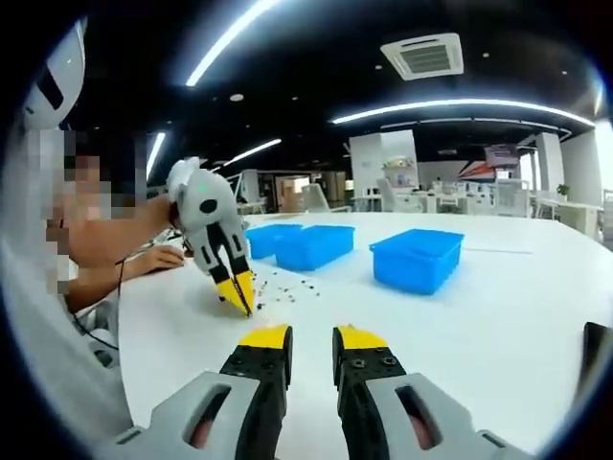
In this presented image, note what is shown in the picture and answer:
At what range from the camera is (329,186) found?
16.613 ft

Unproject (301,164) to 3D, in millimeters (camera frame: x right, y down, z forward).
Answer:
(-291, -1654, 4814)

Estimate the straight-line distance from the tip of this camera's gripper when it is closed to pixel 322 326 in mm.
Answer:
96

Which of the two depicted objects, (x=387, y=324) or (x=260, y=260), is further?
(x=260, y=260)

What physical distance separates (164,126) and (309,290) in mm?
4341

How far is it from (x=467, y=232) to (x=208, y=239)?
0.681 meters

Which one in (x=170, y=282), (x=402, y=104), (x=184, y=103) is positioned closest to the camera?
(x=170, y=282)

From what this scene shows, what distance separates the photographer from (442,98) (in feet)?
8.078

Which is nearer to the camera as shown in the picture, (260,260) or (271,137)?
(260,260)

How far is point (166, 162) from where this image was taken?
4.114 meters

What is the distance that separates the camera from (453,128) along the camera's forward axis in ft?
12.316

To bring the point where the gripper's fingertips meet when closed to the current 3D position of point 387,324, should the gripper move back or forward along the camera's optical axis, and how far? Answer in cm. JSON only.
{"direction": "forward", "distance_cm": 6.8}

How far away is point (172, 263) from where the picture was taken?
43.6 cm

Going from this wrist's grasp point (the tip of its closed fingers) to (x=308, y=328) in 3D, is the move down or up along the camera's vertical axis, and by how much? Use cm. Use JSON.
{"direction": "down", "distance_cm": 5.4}

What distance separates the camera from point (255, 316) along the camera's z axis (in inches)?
9.28

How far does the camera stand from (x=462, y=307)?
0.616 ft

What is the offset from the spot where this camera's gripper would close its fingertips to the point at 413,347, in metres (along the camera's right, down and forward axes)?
(0.084, 0.055, 0.024)

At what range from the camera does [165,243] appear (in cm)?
74.9

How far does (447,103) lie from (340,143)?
3052mm

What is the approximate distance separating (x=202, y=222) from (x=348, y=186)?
518.4 cm

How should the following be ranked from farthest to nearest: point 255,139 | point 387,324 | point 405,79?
1. point 255,139
2. point 405,79
3. point 387,324

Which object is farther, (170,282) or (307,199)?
(307,199)

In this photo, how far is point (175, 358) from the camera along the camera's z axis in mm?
144

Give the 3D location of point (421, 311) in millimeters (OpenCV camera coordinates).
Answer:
(130, 97, 203)

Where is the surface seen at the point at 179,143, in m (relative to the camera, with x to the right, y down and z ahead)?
(-3.070, -2.022, 3.582)

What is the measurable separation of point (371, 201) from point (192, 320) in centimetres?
459.0

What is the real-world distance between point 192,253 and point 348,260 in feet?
0.975
